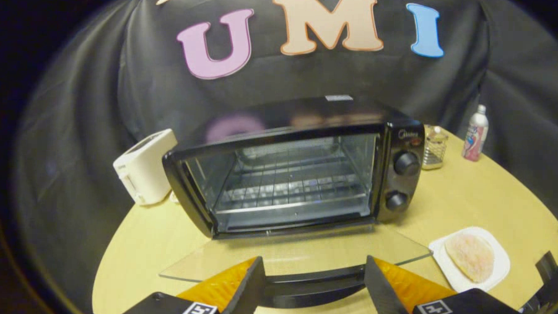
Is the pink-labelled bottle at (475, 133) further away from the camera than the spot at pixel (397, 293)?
Yes.

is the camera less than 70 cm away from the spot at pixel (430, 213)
Yes.

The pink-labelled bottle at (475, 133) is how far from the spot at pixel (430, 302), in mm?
605 mm.

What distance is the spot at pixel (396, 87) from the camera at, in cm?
61.1 cm.

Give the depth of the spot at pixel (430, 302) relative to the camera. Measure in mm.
45 mm.

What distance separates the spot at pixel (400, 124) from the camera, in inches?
8.0 in.

